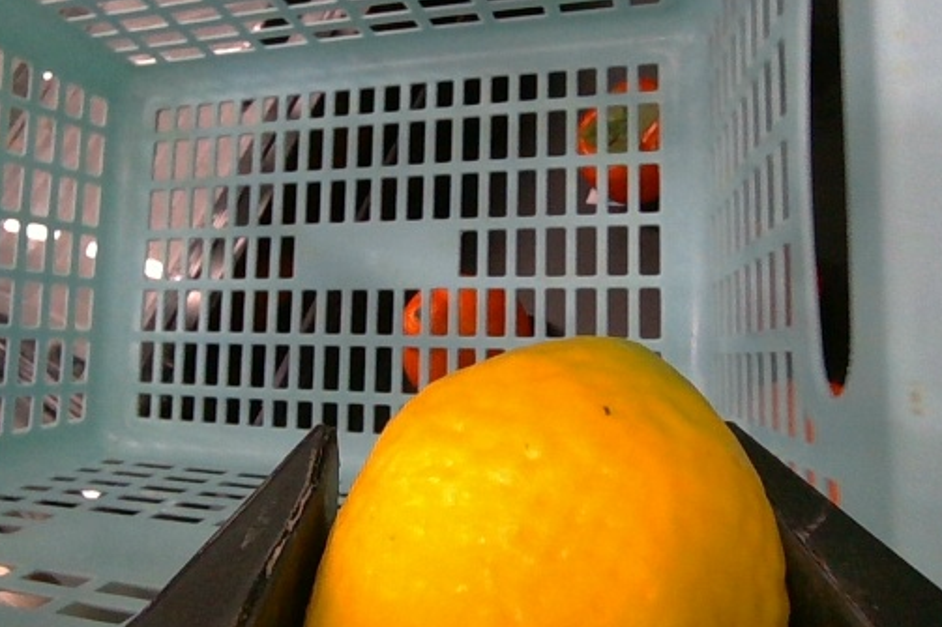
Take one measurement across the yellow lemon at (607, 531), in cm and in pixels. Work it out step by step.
Actual size ~ 4.6 cm
Endpoints: (330, 531), (778, 531)
Apparent size = 778 - 330 = 448 px
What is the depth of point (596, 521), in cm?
6.5
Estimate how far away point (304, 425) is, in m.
0.375
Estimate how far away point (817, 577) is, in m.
0.069
